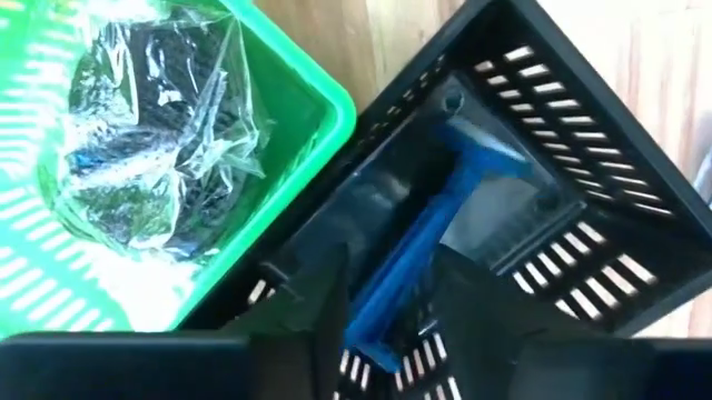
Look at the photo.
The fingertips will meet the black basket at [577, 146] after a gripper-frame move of 6.4 centimetres right, 3.3 centimetres up and 2.4 centimetres forward.
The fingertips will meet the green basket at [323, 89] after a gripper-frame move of 1.9 centimetres left, 5.1 centimetres up and 0.1 centimetres forward.
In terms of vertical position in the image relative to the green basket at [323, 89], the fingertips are further down.
